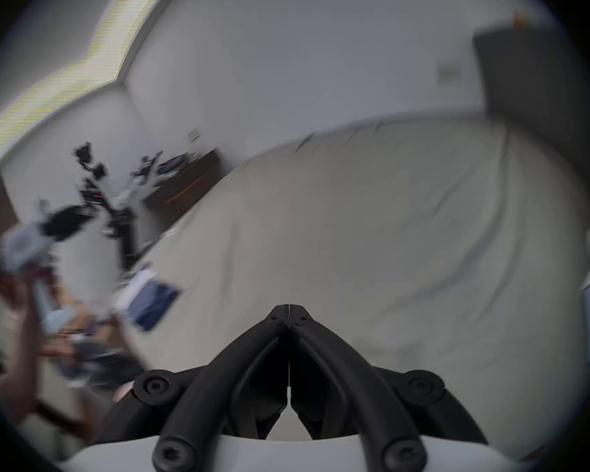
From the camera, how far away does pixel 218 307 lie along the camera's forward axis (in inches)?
15.87

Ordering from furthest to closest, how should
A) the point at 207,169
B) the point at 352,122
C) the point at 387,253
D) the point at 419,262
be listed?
the point at 207,169 → the point at 352,122 → the point at 387,253 → the point at 419,262

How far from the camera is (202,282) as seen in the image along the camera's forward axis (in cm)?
50.0

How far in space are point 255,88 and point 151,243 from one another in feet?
5.376

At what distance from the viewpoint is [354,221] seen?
443 mm

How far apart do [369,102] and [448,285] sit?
1.209 meters

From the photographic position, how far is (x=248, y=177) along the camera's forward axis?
43.65 inches

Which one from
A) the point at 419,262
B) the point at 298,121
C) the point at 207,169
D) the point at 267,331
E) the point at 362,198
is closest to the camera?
the point at 267,331

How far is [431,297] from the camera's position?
240 mm

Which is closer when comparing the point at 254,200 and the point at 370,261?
the point at 370,261

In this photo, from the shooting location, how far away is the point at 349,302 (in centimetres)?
30.1

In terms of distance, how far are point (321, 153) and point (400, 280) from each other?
0.784 m

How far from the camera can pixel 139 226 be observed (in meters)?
1.743

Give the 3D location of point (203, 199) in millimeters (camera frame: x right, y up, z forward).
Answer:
(-630, 252, 1211)

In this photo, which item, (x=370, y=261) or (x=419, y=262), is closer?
(x=419, y=262)

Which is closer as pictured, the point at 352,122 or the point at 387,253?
the point at 387,253

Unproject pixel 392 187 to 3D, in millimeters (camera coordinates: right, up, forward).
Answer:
(270, 130, 472)

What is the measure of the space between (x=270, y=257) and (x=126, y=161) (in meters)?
2.377

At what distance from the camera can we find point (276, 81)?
1.050 meters

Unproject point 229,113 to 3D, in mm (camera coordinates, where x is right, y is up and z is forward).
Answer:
(-547, 1032, 1334)

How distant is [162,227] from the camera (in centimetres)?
199.8

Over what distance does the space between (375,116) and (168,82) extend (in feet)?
6.322

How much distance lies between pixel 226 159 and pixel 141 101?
4.805 ft
